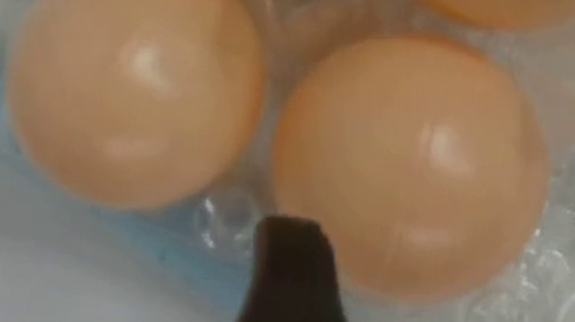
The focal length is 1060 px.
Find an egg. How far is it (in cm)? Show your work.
Location: (410, 147)
Opposite edges: (320, 64), (509, 263)
Apparent span = √((509 - 320)² + (263 - 64)²) = 274 px
True span ≈ 4.5 cm
Distance = focal length · true span / apparent span = 1060 · 4.5 / 274 = 17.4 cm
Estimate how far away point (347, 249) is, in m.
0.172
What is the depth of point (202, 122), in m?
0.183
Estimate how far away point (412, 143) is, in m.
0.166
